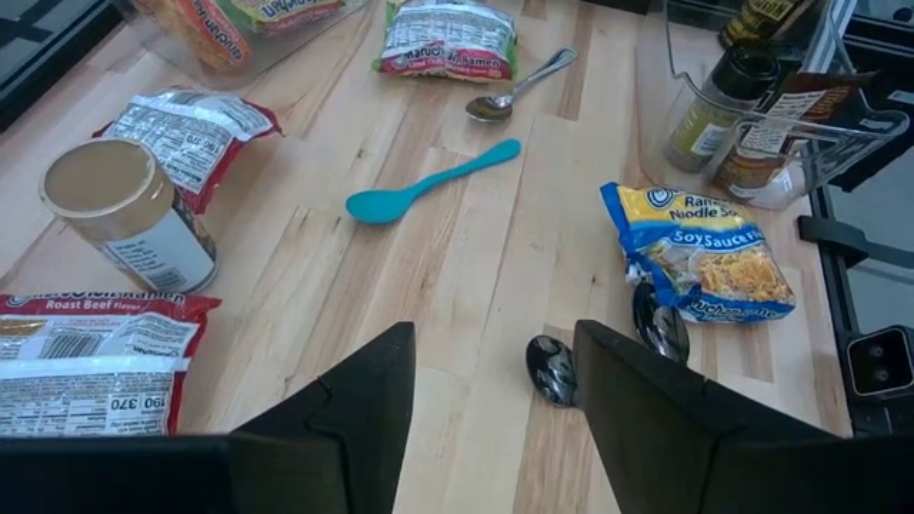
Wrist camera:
Prompt: Horizontally in the camera view, the space between the teal spoon seen at [376, 206] and the white label seen at [163, 254] lies on which side of the teal spoon seen at [376, 206], left or right?
Response: left

Prompt: If the camera swivels sideways, in which direction, left or right, does the white label seen at [163, 254] get centred before it is lost?
Response: left

